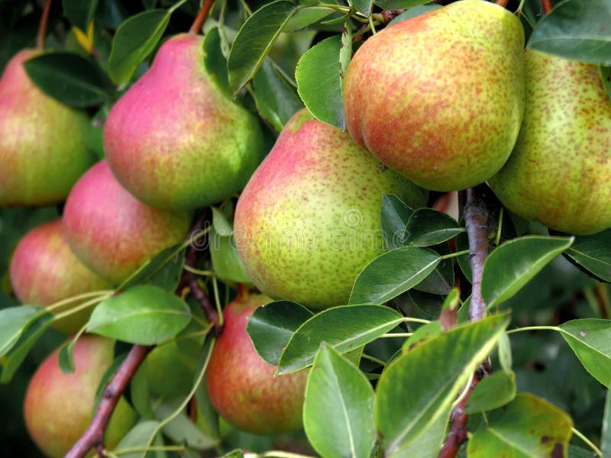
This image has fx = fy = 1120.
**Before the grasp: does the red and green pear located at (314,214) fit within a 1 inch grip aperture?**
nope

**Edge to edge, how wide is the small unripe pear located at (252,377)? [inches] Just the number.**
2.6

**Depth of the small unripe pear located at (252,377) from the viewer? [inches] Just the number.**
21.4

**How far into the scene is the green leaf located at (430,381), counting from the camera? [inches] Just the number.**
13.8

